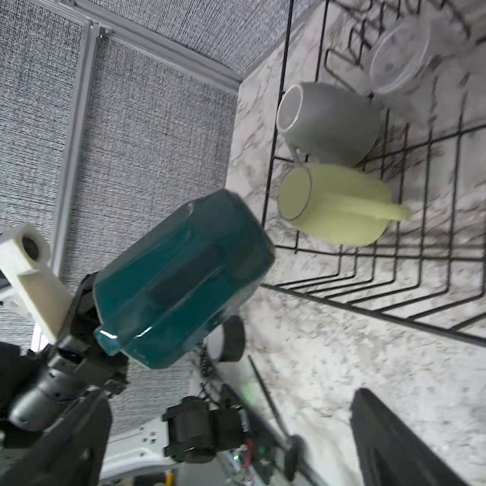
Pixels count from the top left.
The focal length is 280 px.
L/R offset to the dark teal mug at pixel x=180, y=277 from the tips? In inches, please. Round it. Left by 1 in
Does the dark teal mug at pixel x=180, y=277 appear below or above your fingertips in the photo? Above
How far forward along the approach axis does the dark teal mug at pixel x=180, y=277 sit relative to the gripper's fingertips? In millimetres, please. 75 mm
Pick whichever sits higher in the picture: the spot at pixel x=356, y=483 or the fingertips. The fingertips
